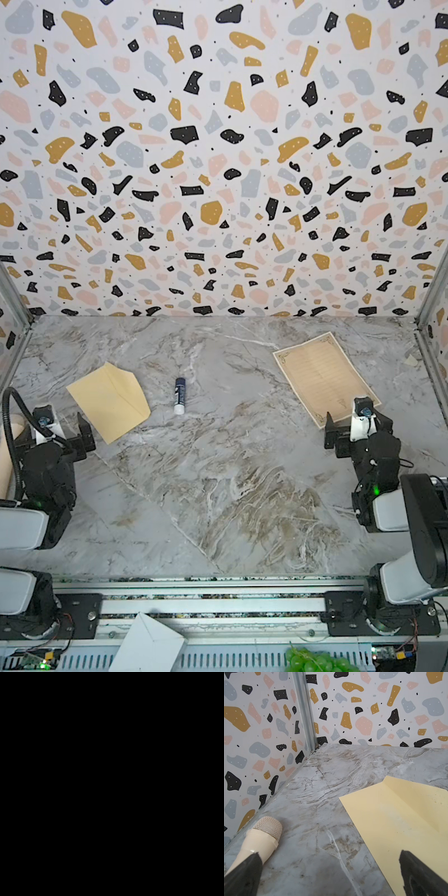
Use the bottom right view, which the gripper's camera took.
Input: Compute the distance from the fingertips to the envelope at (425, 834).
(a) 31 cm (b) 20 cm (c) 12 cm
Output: (b) 20 cm
